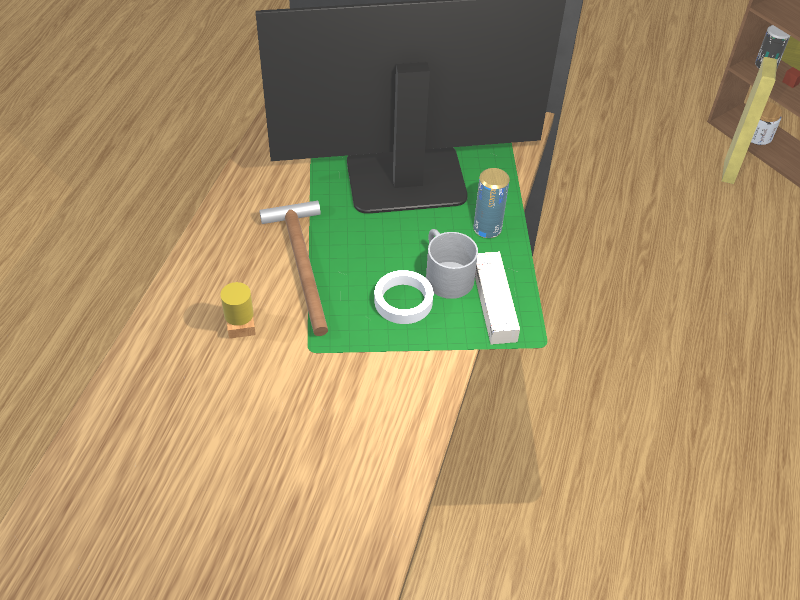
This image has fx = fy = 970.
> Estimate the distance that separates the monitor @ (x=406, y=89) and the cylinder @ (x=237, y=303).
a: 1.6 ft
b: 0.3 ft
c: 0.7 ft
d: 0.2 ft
a
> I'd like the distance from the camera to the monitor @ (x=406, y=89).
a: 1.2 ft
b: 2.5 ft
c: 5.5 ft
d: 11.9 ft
c
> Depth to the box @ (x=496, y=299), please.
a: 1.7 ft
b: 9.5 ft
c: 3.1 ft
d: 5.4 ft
d
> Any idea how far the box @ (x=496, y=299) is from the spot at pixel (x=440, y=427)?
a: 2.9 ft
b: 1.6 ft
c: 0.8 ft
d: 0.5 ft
c
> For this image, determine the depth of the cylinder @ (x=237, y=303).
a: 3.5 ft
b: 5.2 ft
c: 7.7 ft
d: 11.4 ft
b
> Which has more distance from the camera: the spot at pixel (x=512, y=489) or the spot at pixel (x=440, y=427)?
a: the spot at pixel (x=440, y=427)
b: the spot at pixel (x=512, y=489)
b
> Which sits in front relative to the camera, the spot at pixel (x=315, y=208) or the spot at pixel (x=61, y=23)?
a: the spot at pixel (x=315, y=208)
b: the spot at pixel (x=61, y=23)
a
